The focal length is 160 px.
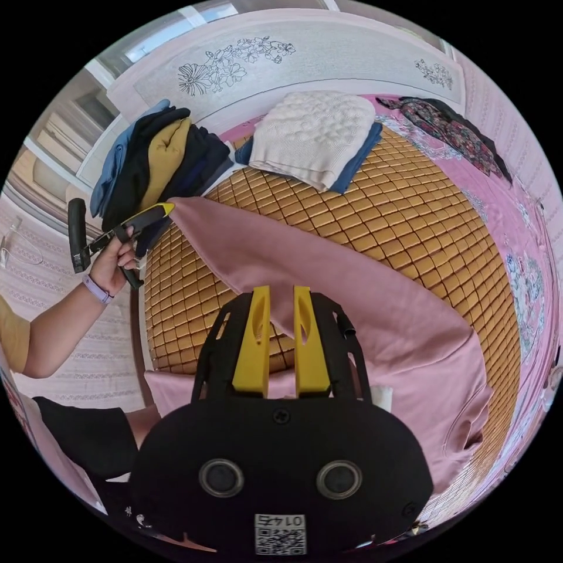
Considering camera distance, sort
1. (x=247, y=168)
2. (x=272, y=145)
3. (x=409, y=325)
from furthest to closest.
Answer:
(x=247, y=168) → (x=272, y=145) → (x=409, y=325)

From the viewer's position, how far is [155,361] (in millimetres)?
307

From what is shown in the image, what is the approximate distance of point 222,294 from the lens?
30.0 centimetres

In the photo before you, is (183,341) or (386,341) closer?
(386,341)

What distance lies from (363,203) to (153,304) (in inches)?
21.41

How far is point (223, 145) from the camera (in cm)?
30.3

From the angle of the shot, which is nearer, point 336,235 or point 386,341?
point 386,341

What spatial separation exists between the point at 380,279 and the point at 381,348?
0.106 meters

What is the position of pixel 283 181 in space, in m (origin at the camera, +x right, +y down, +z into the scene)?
(0.002, -0.247, 0.340)

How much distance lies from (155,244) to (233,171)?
322 mm

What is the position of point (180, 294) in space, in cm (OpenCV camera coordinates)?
(-23.0, 1.7, 32.8)

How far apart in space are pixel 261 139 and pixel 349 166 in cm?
19.6

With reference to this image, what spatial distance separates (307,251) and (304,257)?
0.039 ft

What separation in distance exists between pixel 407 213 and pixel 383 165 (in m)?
0.158

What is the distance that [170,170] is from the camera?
251 mm

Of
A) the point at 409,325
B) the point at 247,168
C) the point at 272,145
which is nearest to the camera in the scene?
the point at 409,325

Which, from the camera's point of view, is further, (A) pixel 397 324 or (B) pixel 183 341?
(B) pixel 183 341

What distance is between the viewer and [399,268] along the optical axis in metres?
0.238

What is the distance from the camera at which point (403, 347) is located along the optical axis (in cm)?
20.5

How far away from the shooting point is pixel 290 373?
0.755ft

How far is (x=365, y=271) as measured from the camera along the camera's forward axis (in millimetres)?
240

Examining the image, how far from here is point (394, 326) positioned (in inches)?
8.43

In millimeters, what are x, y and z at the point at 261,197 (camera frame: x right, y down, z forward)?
(-48, -202, 340)
